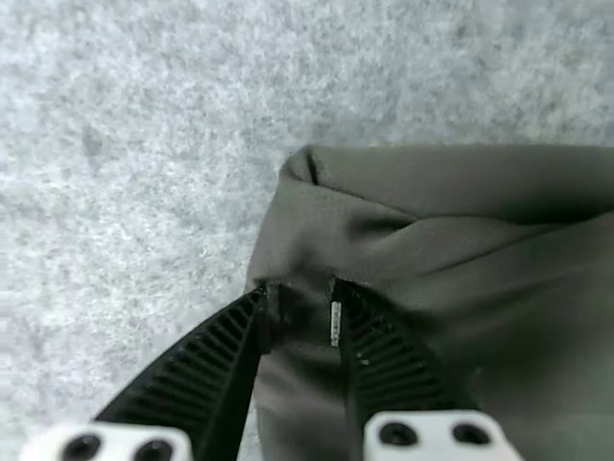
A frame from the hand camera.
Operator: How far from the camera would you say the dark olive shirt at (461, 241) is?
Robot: Approximately 12.8 cm.
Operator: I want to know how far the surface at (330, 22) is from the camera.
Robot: Approximately 11.1 cm.
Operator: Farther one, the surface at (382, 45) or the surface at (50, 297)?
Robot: The surface at (50, 297).
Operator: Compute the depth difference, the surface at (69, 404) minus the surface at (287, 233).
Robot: Approximately 2.1 cm.
